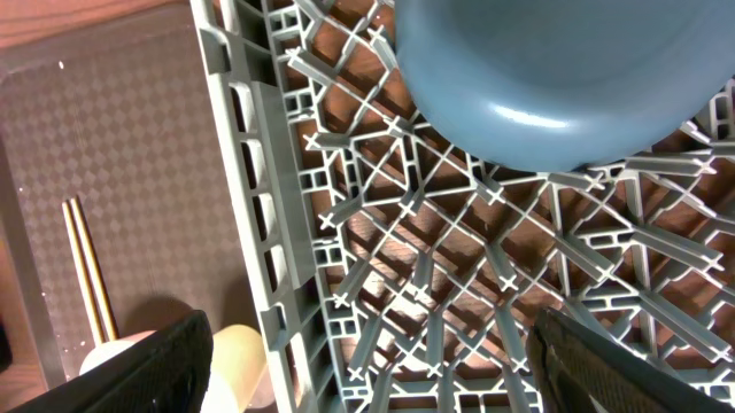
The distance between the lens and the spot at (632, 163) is 25.9 centimeters.
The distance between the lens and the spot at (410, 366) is 33.2 centimeters.
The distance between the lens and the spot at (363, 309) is 33.1 centimeters.
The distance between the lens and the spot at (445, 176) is 30.1 centimeters.
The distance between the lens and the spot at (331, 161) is 31.3 centimeters.
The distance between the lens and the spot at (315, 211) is 33.7 centimeters.
